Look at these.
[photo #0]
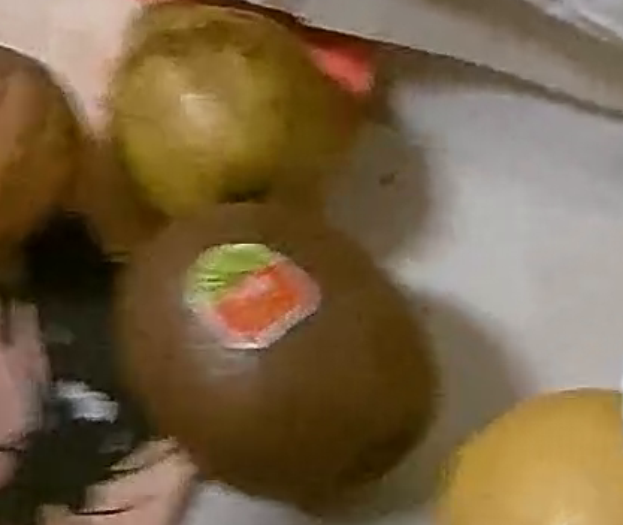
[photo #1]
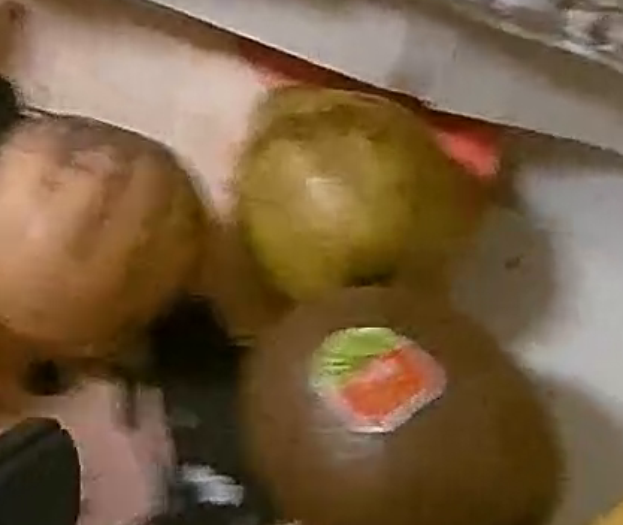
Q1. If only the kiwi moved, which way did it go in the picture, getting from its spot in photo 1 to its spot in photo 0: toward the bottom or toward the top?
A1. toward the top

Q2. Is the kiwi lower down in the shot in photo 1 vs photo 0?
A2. yes

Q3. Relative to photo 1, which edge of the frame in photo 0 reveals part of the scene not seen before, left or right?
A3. right

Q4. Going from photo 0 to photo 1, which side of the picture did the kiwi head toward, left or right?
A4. right

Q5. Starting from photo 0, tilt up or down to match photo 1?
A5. up

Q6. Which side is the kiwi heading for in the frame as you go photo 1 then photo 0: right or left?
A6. left

